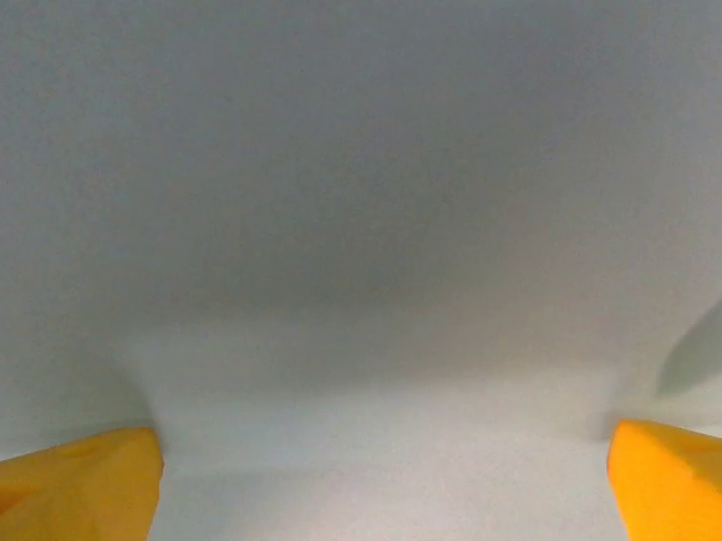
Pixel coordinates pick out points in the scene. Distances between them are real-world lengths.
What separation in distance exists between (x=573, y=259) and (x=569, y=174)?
15 millimetres

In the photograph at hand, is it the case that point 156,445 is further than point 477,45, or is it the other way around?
point 156,445

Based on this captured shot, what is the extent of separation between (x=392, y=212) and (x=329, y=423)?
0.04 metres

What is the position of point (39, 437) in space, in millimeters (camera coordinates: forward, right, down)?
(99, -64, 33)

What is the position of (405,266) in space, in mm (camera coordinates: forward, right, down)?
(80, 7, -1)

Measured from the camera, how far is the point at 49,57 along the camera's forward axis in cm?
6.6

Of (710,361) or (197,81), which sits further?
(710,361)

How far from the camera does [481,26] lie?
0.209 feet

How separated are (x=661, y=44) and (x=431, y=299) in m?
0.05

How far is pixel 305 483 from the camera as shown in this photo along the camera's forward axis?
4.08 inches

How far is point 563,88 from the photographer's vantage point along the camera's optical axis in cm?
6.7

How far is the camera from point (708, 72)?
0.216 ft

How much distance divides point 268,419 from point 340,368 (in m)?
0.02

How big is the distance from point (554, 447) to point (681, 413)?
0.083 ft

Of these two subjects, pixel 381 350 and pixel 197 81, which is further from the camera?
pixel 381 350

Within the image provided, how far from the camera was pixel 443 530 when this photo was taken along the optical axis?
110 millimetres

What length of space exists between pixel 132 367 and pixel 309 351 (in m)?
0.03

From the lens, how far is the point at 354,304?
8.3cm

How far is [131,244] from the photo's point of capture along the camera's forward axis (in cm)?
7.9

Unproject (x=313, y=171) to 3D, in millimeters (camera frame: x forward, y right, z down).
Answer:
(73, -7, -15)

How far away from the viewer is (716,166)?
72 millimetres
